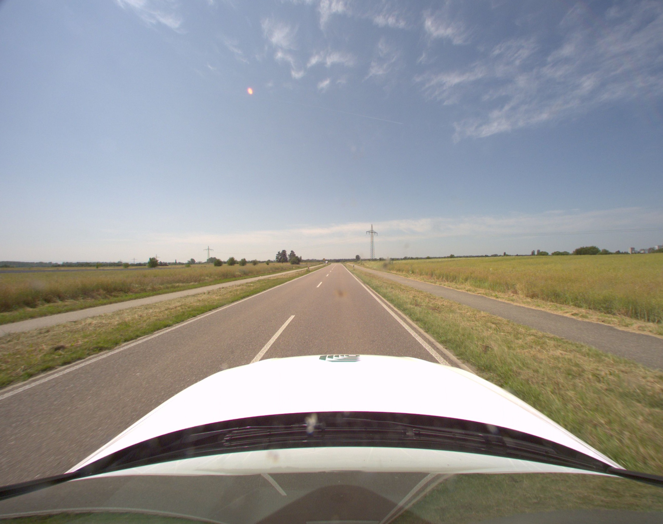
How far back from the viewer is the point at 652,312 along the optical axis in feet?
24.2

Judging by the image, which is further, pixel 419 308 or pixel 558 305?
pixel 558 305

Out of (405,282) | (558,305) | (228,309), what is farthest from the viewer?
(405,282)

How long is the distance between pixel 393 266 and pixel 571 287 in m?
31.3

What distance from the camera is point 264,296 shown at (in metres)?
11.4

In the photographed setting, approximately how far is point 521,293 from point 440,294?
3.70 meters

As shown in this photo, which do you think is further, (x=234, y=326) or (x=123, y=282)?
(x=123, y=282)

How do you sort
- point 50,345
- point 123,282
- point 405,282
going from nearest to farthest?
point 50,345 → point 123,282 → point 405,282

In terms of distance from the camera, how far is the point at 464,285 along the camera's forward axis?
675 inches

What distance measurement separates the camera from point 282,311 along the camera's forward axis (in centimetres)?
776

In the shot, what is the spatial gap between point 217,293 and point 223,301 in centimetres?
476

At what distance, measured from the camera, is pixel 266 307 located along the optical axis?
28.1 feet

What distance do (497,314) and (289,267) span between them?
55.9 meters

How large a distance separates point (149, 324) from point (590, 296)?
46.4ft

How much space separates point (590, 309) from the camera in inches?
335

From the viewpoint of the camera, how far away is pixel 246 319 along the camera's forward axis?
6727 millimetres

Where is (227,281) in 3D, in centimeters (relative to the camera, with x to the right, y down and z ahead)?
(-1087, 208, 2483)

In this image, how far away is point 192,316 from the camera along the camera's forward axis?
24.3ft

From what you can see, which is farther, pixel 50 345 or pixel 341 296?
pixel 341 296

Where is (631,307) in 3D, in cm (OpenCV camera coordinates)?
(964, 150, 810)

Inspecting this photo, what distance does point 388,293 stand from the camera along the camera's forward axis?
35.9 feet

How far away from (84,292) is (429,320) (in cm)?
1704

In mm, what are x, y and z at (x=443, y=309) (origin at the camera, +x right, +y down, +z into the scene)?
(3404, 1520, 7871)
